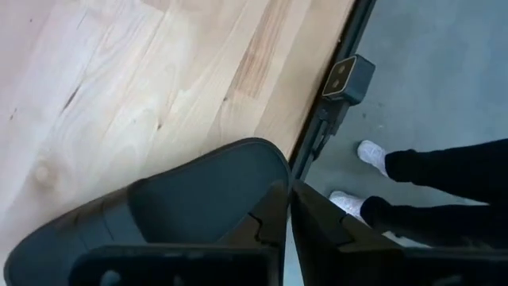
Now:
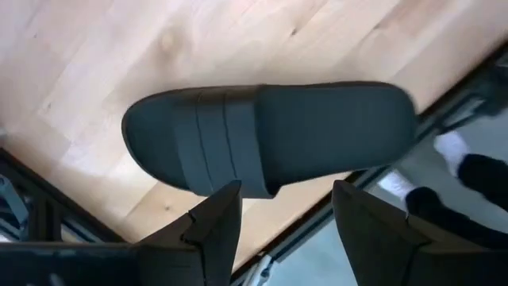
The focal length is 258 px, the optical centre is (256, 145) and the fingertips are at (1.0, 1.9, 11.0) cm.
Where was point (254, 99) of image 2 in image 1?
[127, 200]
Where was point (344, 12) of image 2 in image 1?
[196, 96]
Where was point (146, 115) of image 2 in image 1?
[29, 255]
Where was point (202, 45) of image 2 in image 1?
[78, 165]
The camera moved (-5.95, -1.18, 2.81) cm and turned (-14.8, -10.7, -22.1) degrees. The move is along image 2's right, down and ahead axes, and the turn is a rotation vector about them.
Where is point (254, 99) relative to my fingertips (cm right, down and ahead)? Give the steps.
In image 1: (127, 200)
Lens distortion: small
Without the rotation = (127, 200) rotated by (14.8, 10.7, 22.1) degrees = (184, 93)
Parallax in x = 184 - 254 = -70 px
Pixels from centre = 184 - 256 = -72 px
Depth = (focal length * move right - pixels from centre * move ahead) / parallax = (258 * (-5.95) - (-72) * 2.81) / (-70) = (-1535.1 - (-202.32)) / (-70) = -1332.78 / (-70) = 19.0 cm
Right of the camera = (x - centre x) * depth / focal length = (254 - 256) * 19.0 / 258 = -0.1 cm
Down from the camera = (y - centre y) * depth / focal length = (99 - 145) * 19.0 / 258 = -3.4 cm
From the fingertips = (right, down, depth) - fingertips = (-0.1, -3.4, 19.0) - (1.0, 1.9, 11.0) = (-1.1, -5.3, 8.0) cm
Between the fingers? no
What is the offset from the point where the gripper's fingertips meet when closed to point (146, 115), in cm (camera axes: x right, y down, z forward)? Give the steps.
In image 1: (29, 255)
Lens distortion: small
Without the rotation = (29, 255) rotated by (14.8, 10.7, 22.1) degrees = (99, 106)
Parallax in x = 99 - 146 = -47 px
Pixels from centre = 99 - 256 = -157 px
Depth = (focal length * move right - pixels from centre * move ahead) / parallax = (258 * (-5.95) - (-157) * 2.81) / (-47) = (-1535.1 - (-441.17)) / (-47) = -1093.93 / (-47) = 23.3 cm
Right of the camera = (x - centre x) * depth / focal length = (146 - 256) * 23.3 / 258 = -9.9 cm
Down from the camera = (y - centre y) * depth / focal length = (115 - 145) * 23.3 / 258 = -2.7 cm
From the fingertips = (right, down, depth) - fingertips = (-9.9, -2.7, 23.3) - (1.0, 1.9, 11.0) = (-10.9, -4.6, 12.3) cm
Between the fingers? no
